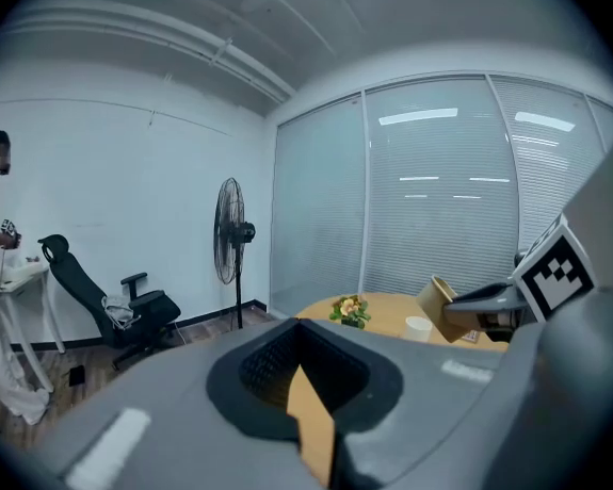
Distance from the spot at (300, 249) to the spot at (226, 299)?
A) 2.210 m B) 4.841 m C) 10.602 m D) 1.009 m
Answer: D) 1.009 m
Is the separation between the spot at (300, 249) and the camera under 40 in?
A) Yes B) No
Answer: B) No
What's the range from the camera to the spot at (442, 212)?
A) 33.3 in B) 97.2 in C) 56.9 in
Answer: A) 33.3 in
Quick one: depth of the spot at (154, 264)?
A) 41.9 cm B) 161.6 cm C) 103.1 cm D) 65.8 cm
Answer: C) 103.1 cm
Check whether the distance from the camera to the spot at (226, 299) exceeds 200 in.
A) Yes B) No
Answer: B) No
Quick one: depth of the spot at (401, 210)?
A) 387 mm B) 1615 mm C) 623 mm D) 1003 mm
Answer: D) 1003 mm
